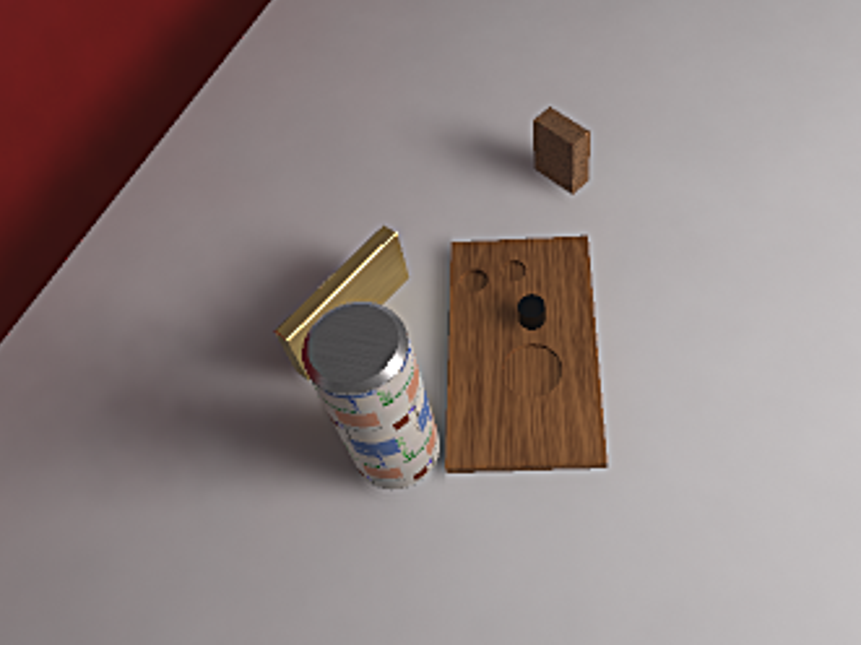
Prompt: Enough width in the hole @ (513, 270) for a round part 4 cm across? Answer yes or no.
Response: no

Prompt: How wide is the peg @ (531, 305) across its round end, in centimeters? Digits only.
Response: 2

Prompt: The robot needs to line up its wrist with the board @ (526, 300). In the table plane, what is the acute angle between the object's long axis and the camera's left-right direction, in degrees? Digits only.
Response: 88

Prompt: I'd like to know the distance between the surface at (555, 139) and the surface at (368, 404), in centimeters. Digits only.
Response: 27

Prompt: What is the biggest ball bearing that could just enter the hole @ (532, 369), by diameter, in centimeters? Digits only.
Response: 4

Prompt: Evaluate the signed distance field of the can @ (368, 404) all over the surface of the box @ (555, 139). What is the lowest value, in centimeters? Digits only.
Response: 21

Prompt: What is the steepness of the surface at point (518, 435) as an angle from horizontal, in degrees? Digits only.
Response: 0

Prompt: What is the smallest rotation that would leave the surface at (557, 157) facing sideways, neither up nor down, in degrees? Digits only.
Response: 0

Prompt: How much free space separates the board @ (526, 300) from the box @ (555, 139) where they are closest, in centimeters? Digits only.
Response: 4

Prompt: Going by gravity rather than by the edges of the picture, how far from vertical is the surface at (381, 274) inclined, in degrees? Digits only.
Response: 0

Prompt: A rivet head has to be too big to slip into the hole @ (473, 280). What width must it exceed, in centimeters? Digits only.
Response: 2

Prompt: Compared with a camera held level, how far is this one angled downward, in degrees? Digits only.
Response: 57

